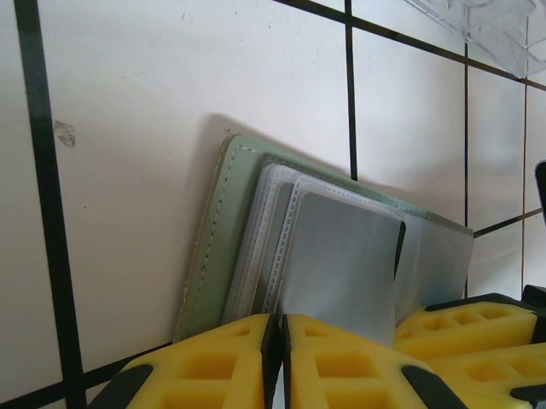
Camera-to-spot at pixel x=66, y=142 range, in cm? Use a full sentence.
The distance from the camera to the spot at pixel x=66, y=142 is 7.2 centimetres.
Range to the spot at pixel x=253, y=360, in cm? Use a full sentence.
Measured from the camera, the spot at pixel x=253, y=360 is 6.6 centimetres away.
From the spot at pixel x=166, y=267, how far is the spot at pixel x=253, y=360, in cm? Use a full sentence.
Taking depth into account, the spot at pixel x=166, y=267 and the spot at pixel x=253, y=360 are 3.5 centimetres apart.
